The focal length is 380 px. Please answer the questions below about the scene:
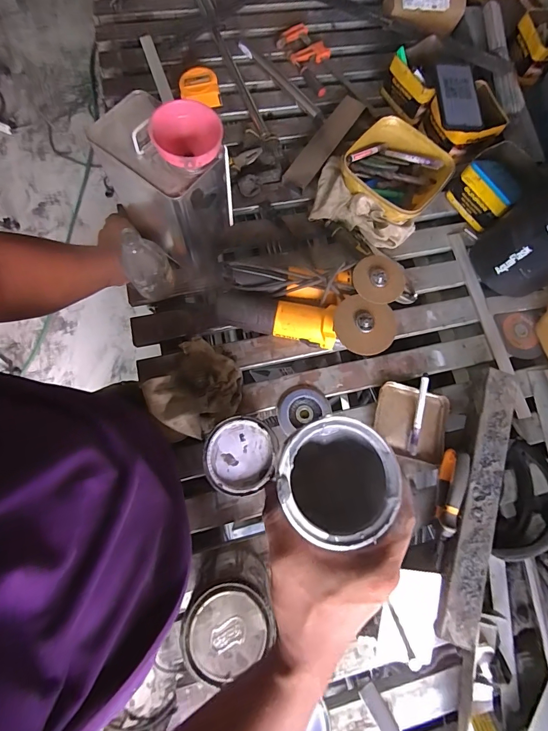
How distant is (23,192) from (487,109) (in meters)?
1.780

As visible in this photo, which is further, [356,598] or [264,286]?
[264,286]

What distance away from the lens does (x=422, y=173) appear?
69.3 centimetres

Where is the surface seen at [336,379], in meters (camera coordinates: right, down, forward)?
(0.109, 0.016, 0.664)

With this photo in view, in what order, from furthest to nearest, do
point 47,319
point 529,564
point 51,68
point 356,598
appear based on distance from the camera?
point 51,68, point 47,319, point 529,564, point 356,598

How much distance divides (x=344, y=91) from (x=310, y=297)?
50.3 centimetres

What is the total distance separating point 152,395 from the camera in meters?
0.606

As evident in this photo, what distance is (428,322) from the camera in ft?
2.238

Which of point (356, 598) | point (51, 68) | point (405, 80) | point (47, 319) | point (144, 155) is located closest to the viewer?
point (356, 598)

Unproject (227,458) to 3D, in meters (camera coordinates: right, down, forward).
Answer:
(-0.061, 0.117, 0.527)

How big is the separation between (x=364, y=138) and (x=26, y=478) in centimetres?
70.1

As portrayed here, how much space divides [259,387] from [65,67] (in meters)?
2.065

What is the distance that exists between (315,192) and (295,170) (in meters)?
0.057

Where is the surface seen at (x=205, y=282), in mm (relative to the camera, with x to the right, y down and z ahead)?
(-124, -159, 678)

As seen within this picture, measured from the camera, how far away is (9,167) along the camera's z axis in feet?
5.464

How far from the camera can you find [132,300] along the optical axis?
669mm

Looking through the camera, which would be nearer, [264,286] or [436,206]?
[264,286]

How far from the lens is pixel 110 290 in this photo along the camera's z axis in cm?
147.6

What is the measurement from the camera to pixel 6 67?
1704 mm

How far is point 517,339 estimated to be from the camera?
691mm

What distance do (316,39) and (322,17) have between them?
8.7 centimetres

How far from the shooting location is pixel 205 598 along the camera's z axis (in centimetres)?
46.6

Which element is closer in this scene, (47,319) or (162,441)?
(162,441)
